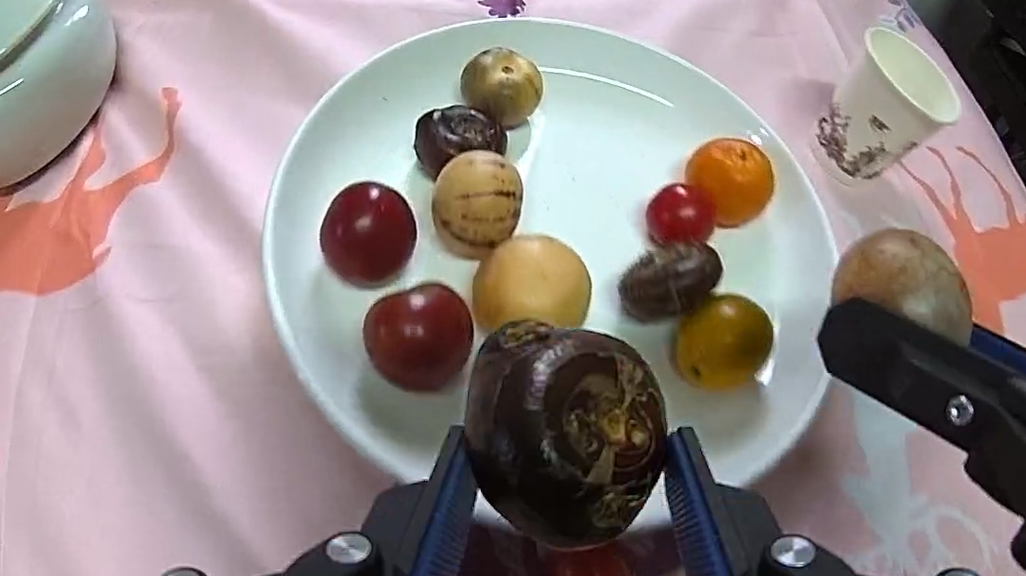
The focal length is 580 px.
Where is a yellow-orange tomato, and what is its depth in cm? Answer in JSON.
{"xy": [734, 172], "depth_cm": 26.2}
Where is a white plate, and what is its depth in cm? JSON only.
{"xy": [624, 112], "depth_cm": 30.1}
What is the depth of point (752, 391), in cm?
24.1
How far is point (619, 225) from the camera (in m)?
0.274
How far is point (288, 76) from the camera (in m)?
0.269
